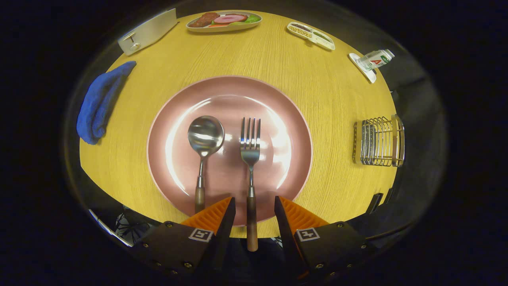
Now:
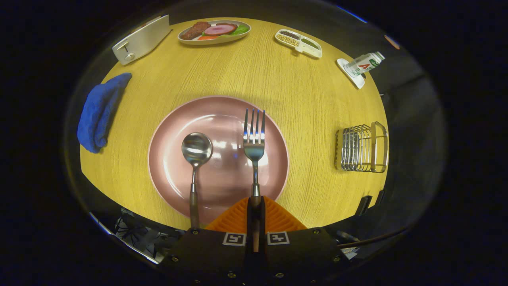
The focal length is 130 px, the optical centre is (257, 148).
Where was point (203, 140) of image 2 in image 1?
[214, 124]
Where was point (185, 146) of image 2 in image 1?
[192, 131]
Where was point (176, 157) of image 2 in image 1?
[181, 145]
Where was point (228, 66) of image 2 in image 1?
[241, 51]
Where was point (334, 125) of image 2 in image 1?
[352, 117]
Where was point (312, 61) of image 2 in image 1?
[326, 52]
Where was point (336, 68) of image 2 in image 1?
[349, 61]
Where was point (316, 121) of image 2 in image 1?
[335, 111]
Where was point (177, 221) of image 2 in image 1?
[180, 220]
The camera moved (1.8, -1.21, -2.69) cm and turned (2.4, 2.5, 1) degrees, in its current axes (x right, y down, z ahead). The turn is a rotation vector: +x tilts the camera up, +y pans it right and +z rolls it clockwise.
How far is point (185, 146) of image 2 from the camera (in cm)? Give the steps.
In image 1: (192, 131)
Lens distortion: too large to triangulate
Estimated depth ≈ 16.8 cm
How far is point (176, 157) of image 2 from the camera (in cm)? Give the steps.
In image 1: (181, 145)
Lens distortion: too large to triangulate
Estimated depth ≈ 17.6 cm
